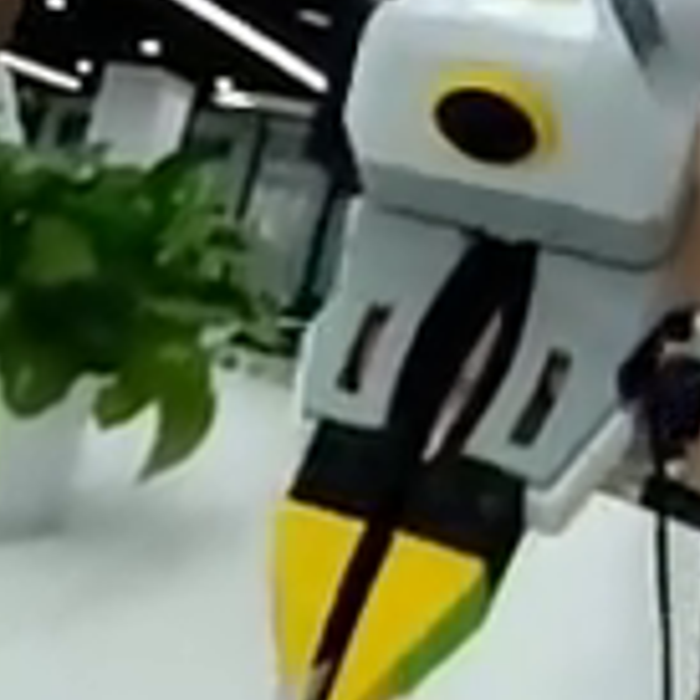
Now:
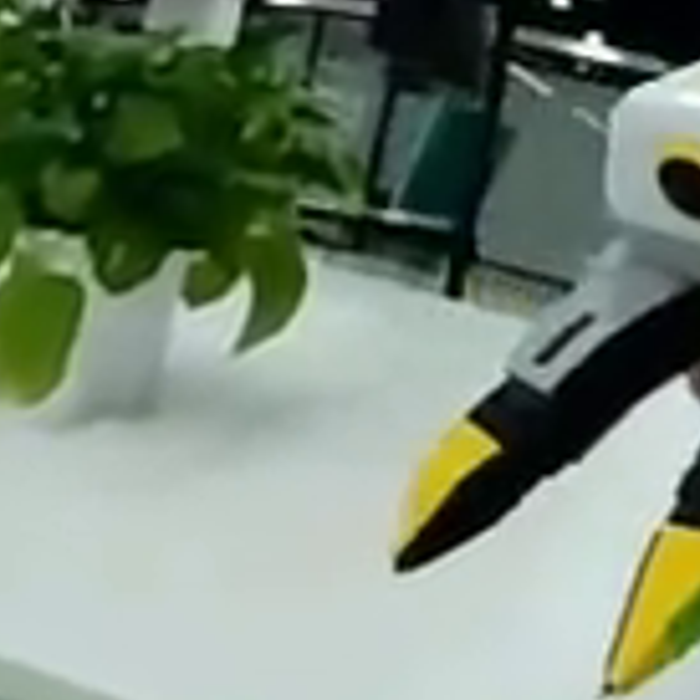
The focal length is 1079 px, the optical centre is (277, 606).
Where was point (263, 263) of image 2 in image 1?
[173, 389]
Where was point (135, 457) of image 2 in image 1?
[32, 585]
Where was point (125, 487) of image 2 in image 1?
[20, 616]
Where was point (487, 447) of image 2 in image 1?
moved
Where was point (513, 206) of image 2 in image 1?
hidden
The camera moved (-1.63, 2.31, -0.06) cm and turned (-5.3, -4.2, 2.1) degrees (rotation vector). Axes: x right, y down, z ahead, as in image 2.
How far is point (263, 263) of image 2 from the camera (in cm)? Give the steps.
Same point in image 1: (173, 389)
Lens distortion: too large to triangulate
Depth by eye: about 70.4 cm
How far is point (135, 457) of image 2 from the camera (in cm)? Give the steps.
Same point in image 1: (32, 585)
Lens distortion: small
Corrected for the turn = (32, 585) rotated by (5.3, 4.2, -2.1) degrees = (110, 493)
Shift in y = 493 - 457 = 36 px
Pixels from centre = 493 - 606 = -113 px
Depth = (focal length * move down - pixels from centre * move ahead) / shift = (1079 * 2.31 - (-113) * (-0.06)) / 36 = (2492.49 - 6.78) / 36 = 2485.71 / 36 = 69.0 cm
